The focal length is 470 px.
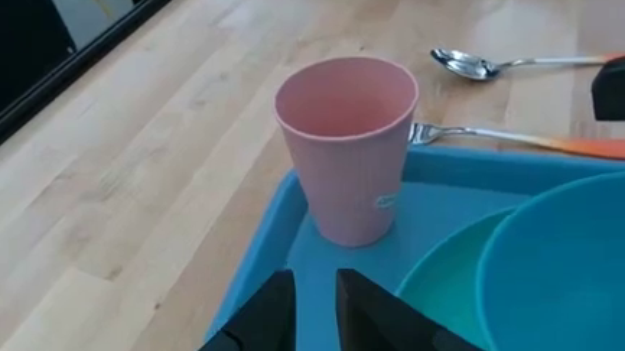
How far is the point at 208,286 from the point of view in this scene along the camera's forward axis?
0.31 metres

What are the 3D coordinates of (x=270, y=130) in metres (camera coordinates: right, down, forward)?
(-0.039, -0.041, 0.429)

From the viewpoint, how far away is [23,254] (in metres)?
0.35

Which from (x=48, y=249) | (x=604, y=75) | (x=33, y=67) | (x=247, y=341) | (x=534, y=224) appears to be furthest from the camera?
(x=33, y=67)

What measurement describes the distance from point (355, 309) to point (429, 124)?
33.5 centimetres

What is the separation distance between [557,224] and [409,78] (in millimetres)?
106

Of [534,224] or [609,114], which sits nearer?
[609,114]

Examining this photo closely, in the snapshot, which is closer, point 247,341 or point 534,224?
point 247,341

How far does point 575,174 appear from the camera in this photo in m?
0.32

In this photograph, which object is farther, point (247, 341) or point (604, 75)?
point (604, 75)

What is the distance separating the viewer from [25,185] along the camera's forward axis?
416 mm

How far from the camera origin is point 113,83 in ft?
1.75

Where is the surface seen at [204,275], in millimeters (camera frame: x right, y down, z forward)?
(-76, 70, 319)

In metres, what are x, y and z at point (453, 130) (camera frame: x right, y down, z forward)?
(0.113, -0.036, 0.393)

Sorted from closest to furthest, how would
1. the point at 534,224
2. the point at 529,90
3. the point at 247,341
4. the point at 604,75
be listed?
the point at 247,341
the point at 604,75
the point at 534,224
the point at 529,90

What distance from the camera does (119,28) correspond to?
2.018 feet

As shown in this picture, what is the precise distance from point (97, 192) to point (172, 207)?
81mm

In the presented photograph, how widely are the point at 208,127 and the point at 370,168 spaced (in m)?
0.23

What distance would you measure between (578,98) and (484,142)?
9.3cm

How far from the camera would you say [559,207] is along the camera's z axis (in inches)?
8.72

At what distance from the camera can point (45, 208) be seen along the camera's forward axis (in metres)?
0.39

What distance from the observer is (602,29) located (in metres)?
0.47

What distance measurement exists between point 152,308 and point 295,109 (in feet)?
0.54
